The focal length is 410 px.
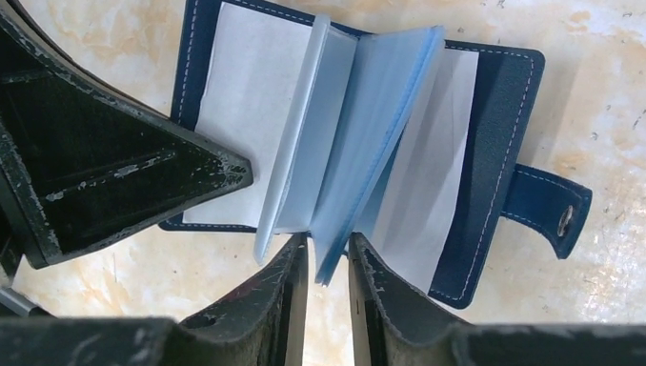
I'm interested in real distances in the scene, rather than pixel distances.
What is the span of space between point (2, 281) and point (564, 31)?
0.216m

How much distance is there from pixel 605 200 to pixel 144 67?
0.247 m

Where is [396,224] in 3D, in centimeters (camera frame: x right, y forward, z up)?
(2.9, 16.2, -1.6)

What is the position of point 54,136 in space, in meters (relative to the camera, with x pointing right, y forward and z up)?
(-0.089, 0.139, 0.015)

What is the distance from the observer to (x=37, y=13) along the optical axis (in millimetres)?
276

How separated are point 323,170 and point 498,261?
0.289 ft

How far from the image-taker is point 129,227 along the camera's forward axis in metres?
0.158

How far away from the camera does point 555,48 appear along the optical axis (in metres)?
0.163

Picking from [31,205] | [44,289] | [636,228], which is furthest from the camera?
[44,289]

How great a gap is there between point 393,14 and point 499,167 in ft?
0.283

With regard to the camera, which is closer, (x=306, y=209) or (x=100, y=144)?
(x=100, y=144)

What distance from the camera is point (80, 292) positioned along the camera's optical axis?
0.285 meters

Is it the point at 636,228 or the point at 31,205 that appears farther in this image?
the point at 636,228

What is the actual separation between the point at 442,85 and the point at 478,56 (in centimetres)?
1.7

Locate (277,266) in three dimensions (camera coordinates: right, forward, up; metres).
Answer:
(-0.012, 0.109, -0.022)

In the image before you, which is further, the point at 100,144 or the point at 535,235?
the point at 535,235

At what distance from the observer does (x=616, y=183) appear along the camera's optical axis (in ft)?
0.522

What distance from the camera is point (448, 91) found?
0.154 m

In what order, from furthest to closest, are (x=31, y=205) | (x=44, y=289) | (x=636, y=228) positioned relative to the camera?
1. (x=44, y=289)
2. (x=636, y=228)
3. (x=31, y=205)

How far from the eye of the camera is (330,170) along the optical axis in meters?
0.165

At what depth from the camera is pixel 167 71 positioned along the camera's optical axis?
23.9cm

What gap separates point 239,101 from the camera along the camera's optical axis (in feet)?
0.552

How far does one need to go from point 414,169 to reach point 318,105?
45 mm
